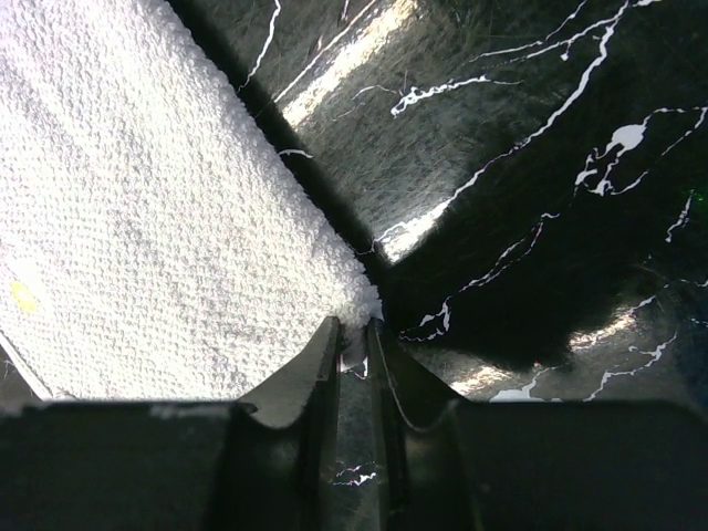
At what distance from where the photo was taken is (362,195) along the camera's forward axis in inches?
5.41

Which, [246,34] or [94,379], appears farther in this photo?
[94,379]

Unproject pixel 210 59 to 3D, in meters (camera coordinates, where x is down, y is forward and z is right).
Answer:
(-0.070, 0.143, -0.049)

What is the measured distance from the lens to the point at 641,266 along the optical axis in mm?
111

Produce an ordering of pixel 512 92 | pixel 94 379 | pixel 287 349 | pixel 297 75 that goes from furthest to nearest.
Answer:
pixel 94 379 > pixel 287 349 > pixel 297 75 > pixel 512 92

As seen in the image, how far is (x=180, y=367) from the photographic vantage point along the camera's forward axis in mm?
191

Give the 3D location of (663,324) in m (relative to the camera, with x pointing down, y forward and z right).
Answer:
(0.014, 0.114, 0.081)

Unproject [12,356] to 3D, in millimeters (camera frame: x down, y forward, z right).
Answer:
(51, 252, -204)

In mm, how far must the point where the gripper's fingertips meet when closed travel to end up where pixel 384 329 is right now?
23

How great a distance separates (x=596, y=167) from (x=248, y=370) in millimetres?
142

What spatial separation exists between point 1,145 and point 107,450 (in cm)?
22.7

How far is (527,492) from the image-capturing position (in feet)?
0.099

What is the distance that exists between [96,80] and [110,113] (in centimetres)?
1.2

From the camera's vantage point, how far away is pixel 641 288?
0.370 feet

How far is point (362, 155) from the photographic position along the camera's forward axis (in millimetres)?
133

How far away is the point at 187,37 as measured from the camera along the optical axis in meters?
0.143

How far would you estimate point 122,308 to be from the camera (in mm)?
195

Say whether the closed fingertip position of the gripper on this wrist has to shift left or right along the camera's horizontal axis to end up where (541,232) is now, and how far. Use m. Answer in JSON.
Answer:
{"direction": "right", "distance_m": 0.052}

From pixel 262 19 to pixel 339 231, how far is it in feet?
0.227

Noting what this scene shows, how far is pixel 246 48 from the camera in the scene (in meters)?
0.136

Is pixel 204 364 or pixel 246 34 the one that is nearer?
pixel 246 34

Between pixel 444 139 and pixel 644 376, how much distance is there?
0.285 ft

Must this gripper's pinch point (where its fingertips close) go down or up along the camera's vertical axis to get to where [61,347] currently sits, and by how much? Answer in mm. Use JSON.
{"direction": "down", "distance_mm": 22}

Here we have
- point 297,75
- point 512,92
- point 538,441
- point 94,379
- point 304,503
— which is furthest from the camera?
point 94,379

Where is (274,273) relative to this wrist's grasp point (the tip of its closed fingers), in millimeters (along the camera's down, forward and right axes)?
(-18, 8, -28)
